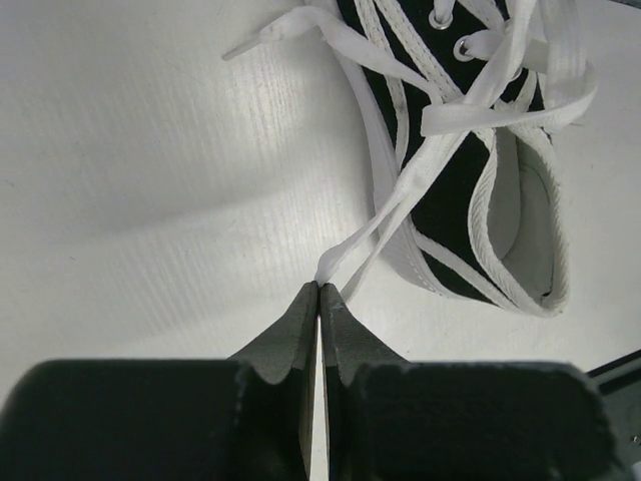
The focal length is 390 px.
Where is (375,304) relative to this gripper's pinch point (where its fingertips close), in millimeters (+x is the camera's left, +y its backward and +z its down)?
(-34, -97, 19)

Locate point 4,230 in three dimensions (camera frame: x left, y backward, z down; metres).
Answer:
(0.140, -0.170, -0.007)

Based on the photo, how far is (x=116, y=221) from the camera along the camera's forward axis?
183 millimetres

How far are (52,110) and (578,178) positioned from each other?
0.300 metres

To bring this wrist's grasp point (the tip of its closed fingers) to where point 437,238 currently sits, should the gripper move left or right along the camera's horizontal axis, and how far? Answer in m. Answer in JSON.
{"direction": "right", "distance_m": 0.051}

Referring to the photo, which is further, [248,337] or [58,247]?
[248,337]

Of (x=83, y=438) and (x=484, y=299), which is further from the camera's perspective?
(x=484, y=299)

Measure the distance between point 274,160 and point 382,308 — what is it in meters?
0.115

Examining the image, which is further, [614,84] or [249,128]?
[614,84]

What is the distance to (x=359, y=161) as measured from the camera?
0.207 m

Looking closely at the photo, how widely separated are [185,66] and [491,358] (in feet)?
0.924

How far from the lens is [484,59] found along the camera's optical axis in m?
0.133

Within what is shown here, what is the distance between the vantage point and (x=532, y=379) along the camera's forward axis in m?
0.032

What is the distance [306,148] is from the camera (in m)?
0.197

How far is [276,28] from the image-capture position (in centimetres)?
17.3

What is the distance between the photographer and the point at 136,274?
0.195m

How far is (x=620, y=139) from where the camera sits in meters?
0.259

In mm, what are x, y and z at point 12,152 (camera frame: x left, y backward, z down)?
(129, -161, -39)

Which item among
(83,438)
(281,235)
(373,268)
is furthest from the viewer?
(373,268)

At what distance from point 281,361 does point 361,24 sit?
12.1cm

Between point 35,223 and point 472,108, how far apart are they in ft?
0.607

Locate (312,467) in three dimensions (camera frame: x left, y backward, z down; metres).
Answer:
(0.003, -0.098, 0.056)

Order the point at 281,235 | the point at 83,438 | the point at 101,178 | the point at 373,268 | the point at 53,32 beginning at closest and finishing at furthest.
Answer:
the point at 83,438, the point at 53,32, the point at 101,178, the point at 281,235, the point at 373,268

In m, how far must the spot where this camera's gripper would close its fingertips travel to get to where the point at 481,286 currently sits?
0.072

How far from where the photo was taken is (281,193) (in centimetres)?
20.1

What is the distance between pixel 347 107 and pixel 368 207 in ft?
0.180

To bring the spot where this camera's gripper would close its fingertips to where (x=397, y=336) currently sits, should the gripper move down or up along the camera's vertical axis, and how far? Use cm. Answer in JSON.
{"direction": "down", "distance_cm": 4.2}
